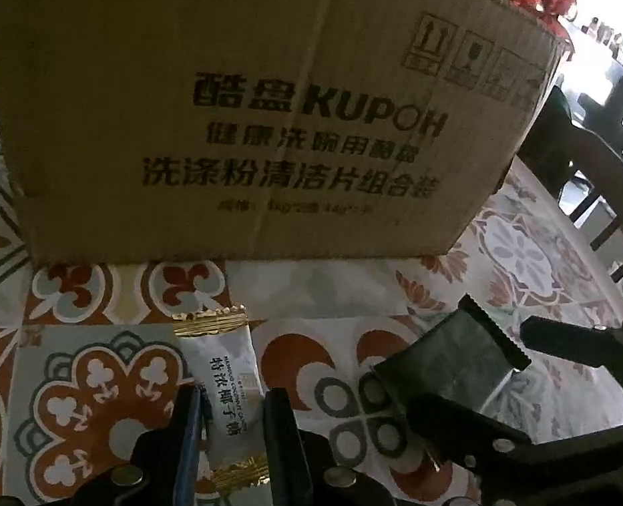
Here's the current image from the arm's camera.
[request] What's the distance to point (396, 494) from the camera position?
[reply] About 13.6cm from the camera.
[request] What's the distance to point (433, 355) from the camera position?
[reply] About 17.7cm from the camera.
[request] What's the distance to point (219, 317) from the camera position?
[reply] About 12.7cm from the camera.
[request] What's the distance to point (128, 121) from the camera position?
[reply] About 12.0cm from the camera.
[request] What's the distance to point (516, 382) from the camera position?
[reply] About 19.6cm from the camera.
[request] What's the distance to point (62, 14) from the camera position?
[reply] About 8.5cm from the camera.
